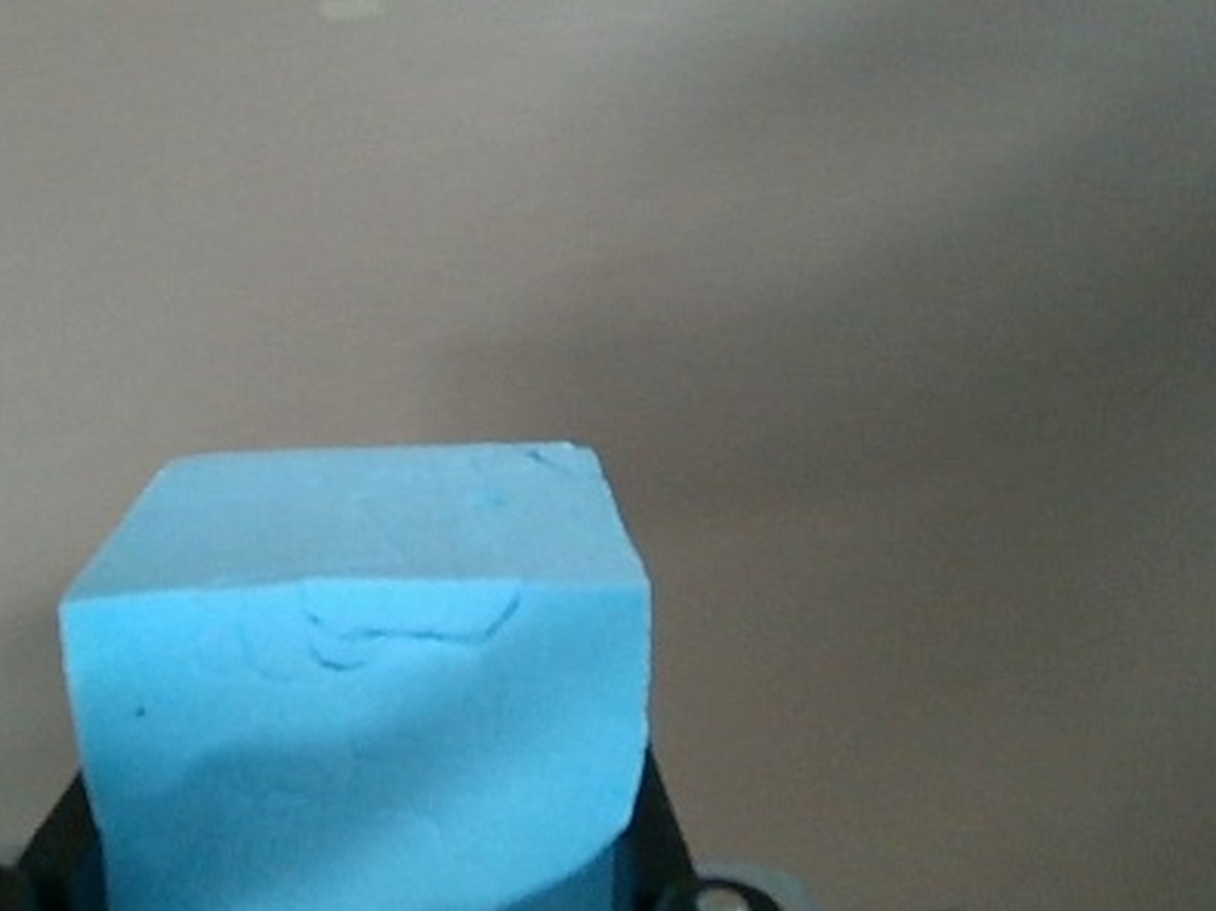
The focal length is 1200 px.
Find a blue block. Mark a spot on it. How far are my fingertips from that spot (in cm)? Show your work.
Where the fingertips would meet: at (375, 836), depth ~ 16.4 cm
Blue block: at (356, 665), depth ~ 12.1 cm
Ahead = object depth - fingertip depth = 12.1 - 16.4 = -4.3 cm
Right of the fingertips ~ 0.1 cm
Down from the fingertips ~ -3.4 cm
Total distance = sqrt(ahead**2 + right**2 + down**2) = sqrt((-4.3)**2 + 0.1**2 + (-3.4)**2) = 5.5 cm
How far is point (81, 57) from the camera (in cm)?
26.2
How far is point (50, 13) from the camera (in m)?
0.261
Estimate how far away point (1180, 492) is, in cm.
29.2
